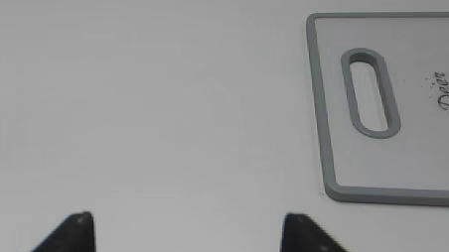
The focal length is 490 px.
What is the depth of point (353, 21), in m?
0.509
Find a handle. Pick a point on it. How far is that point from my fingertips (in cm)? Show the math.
Where the fingertips would meet: pixel (186, 251), depth ≈ 12.0 cm
Handle: pixel (359, 55), depth ≈ 47.7 cm
Ahead = object depth − fingertip depth = 47.7 − 12.0 = 35.7 cm
Right of the fingertips ≈ 17.5 cm
Down from the fingertips ≈ -9.6 cm
Total distance = √(ahead² + right² + down²) = √(35.7² + 17.5² + (-9.6)²) = 40.9 cm
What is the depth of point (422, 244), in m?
0.353
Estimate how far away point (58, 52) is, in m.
0.530
